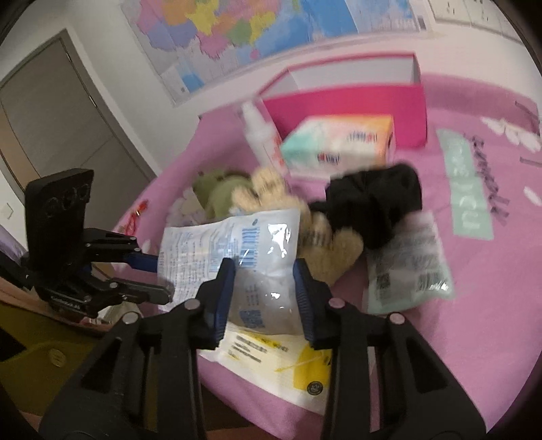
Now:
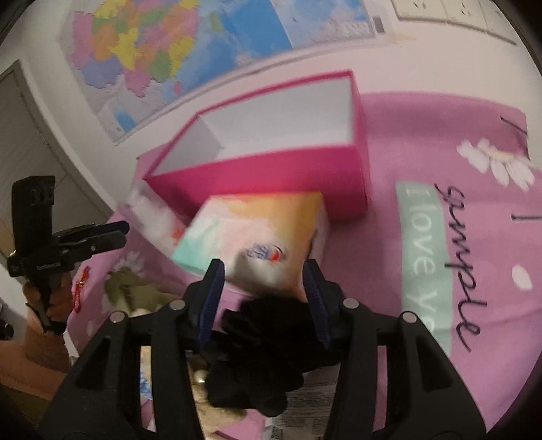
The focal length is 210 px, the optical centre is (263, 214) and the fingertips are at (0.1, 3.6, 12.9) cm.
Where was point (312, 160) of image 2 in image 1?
[387, 96]
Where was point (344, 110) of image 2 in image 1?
[408, 74]
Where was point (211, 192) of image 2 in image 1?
[308, 114]
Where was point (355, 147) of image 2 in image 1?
[420, 88]
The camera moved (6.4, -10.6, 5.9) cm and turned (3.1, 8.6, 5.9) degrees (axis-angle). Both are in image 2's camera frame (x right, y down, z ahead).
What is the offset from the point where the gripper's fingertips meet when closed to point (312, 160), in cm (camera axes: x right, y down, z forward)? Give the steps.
Same point in image 1: (387, 96)
Lens distortion: too large to triangulate
Depth by eye ≈ 14.7 cm
Right of the camera = (x - centre x) * depth / focal length = (312 - 263) * 14.7 / 210 = 3.4 cm
Down from the camera = (y - centre y) * depth / focal length = (160 - 214) * 14.7 / 210 = -3.8 cm
Offset = (right, down, depth) - fingertips = (3.4, -3.8, 14.7) - (0.1, 3.6, 12.9) = (3.3, -7.4, 1.8) cm
Between the fingers? no
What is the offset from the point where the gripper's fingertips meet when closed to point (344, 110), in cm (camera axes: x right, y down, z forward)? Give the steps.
Same point in image 1: (408, 74)
Lens distortion: too large to triangulate
Depth by eye ≈ 26.0 cm
Right of the camera ≈ 11.6 cm
Down from the camera ≈ -15.1 cm
Offset = (right, down, depth) - fingertips = (11.6, -15.1, 26.0) - (0.1, 3.6, 12.9) = (11.5, -18.7, 13.1) cm
Between the fingers? no
